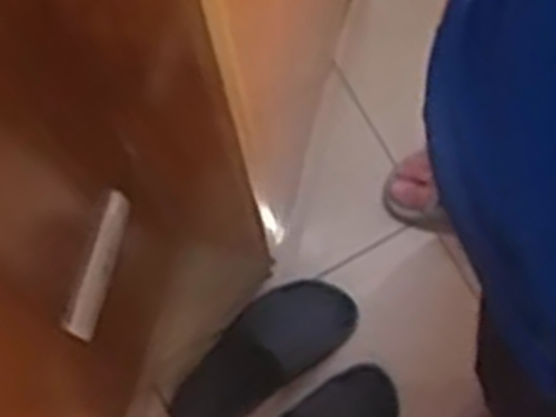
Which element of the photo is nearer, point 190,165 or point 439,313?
point 190,165

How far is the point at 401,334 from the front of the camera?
145.5cm

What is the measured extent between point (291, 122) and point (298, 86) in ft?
0.152

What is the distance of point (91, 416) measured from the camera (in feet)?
4.254

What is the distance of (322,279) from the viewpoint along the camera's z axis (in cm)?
147.7

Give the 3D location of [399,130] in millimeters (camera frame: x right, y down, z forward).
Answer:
(154, -99, 1521)

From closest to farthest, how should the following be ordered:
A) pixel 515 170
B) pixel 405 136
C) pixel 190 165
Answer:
1. pixel 515 170
2. pixel 190 165
3. pixel 405 136

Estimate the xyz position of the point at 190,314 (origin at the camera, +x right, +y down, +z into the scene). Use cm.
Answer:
(-10.5, 12.8, 145.4)

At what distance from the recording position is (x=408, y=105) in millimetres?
1532

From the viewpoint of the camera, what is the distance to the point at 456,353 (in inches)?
56.65

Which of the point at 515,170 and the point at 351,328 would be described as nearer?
the point at 515,170

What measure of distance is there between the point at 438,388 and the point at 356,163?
29.7cm

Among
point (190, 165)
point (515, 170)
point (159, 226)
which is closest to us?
point (515, 170)

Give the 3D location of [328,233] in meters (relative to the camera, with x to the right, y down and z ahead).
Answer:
(0.063, 0.030, 1.485)

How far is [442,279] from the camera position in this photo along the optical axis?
1470 millimetres

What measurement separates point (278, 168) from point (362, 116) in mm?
127

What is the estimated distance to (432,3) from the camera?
1604mm

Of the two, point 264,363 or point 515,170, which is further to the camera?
point 264,363

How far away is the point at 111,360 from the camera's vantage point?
1.341 metres

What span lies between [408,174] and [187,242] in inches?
12.14

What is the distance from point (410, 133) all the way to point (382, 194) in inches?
3.45

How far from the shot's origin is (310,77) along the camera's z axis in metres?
1.548

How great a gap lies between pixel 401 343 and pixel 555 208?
40.61 inches
